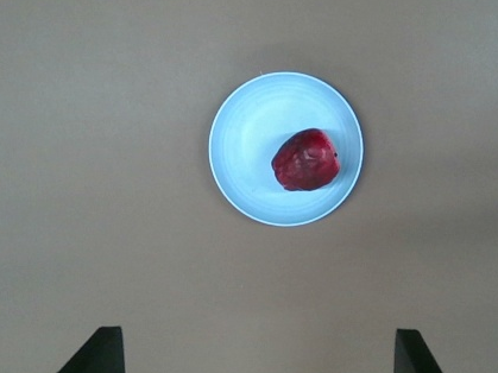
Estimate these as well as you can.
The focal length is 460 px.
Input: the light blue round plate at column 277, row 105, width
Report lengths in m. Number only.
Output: 0.199
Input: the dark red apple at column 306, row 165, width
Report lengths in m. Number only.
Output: 0.080
